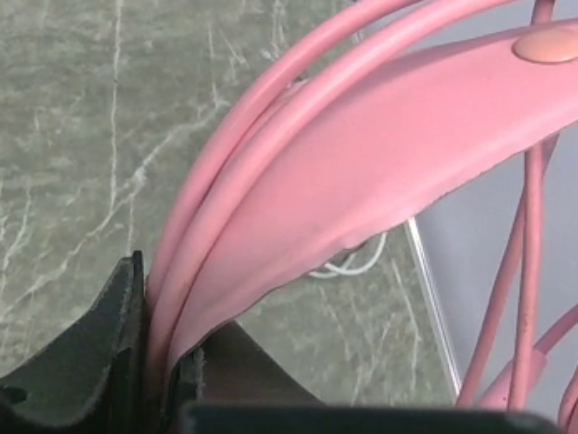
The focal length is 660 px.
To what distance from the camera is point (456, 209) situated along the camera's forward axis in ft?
2.899

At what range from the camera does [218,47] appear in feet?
2.338

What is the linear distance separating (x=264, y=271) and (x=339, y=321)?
2.114ft

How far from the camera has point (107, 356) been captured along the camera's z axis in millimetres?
88

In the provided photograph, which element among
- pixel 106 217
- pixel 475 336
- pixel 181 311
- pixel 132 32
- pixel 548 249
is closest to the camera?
pixel 181 311

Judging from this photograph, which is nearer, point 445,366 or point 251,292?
point 251,292

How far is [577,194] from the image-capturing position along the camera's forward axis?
774 mm

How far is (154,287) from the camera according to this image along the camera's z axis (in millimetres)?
110

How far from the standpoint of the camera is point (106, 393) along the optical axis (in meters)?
0.074

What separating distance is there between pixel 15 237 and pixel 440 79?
0.475 metres

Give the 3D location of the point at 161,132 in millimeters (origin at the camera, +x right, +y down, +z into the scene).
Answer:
(-126, -83, 633)

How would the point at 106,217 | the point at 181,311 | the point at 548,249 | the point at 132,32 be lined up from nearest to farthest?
the point at 181,311 → the point at 106,217 → the point at 132,32 → the point at 548,249

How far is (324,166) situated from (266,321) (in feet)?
1.879

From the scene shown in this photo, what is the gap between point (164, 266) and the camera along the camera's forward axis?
109 mm

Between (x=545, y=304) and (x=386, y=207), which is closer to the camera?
(x=386, y=207)

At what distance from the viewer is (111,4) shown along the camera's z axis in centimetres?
63.0

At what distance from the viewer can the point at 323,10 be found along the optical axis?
2.799 ft

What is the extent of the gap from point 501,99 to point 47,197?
49.6 centimetres

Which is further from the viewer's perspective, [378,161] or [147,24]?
[147,24]

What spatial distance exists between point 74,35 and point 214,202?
55.0 centimetres

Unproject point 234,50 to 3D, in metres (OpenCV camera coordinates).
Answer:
(-0.062, -0.186, 0.727)

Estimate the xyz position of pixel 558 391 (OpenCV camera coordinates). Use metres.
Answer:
(0.310, 0.202, 0.811)

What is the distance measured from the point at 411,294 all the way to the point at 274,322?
0.225 metres
